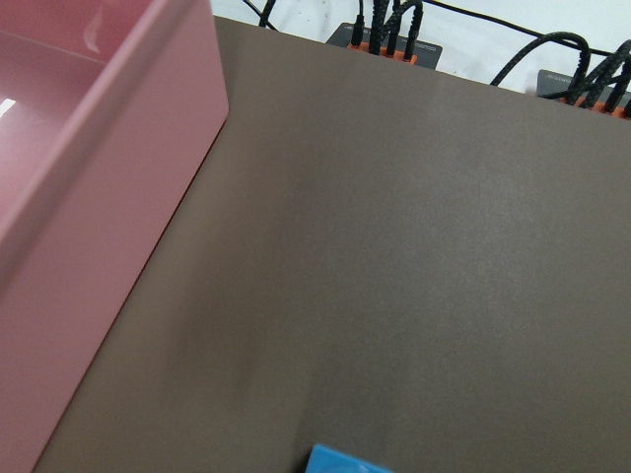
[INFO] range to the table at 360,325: 8.5 inches
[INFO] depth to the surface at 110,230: 7.2 inches
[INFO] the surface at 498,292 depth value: 8.7 inches
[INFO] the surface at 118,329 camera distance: 8.6 inches
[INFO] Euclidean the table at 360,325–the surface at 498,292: 2.7 inches
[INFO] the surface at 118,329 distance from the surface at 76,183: 3.7 inches
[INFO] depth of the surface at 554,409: 7.9 inches
